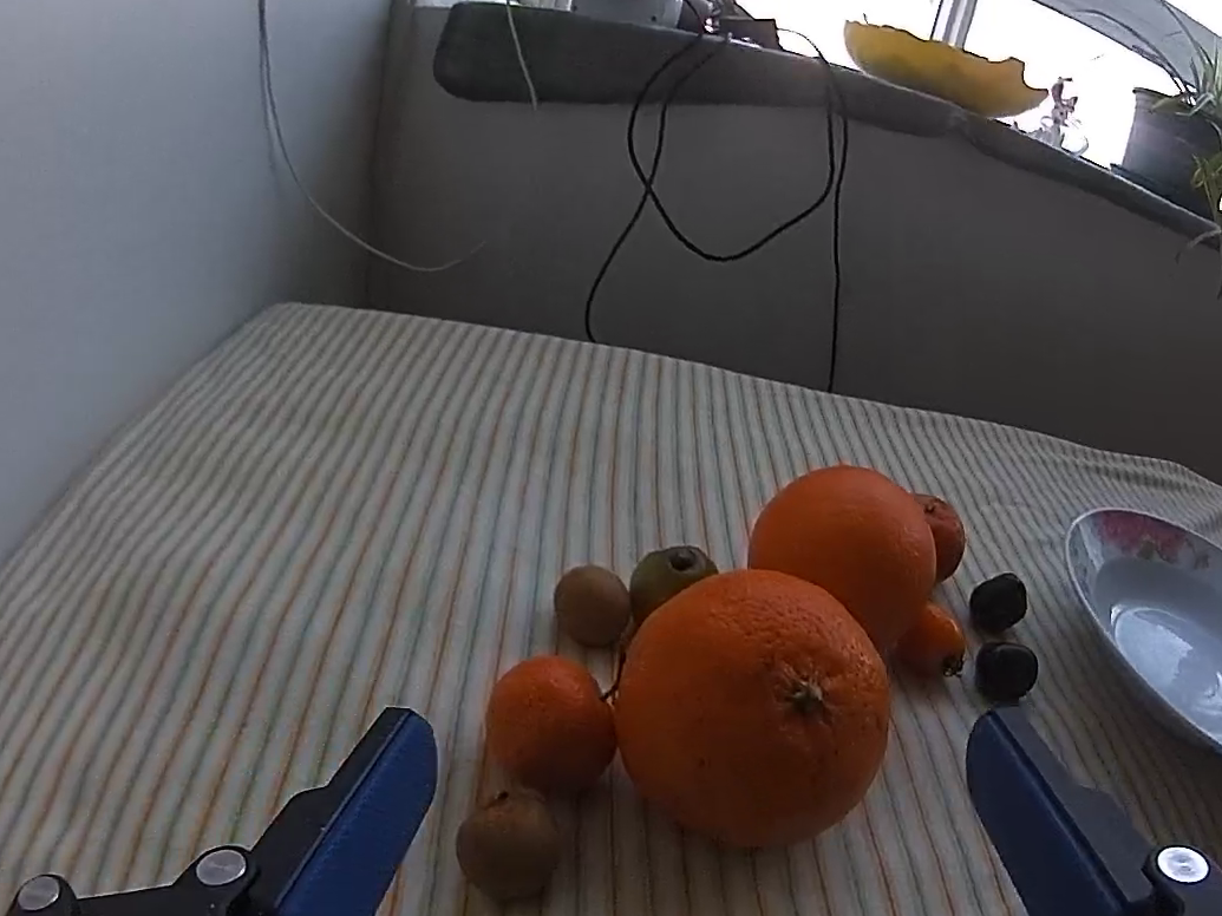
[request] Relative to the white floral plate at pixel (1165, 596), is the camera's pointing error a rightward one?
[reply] no
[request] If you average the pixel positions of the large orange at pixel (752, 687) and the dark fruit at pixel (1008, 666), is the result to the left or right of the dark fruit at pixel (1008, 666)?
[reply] left
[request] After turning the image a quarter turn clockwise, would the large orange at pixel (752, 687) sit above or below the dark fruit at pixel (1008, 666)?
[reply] above
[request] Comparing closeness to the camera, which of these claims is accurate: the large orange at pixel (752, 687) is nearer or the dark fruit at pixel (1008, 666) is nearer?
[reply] the large orange is nearer
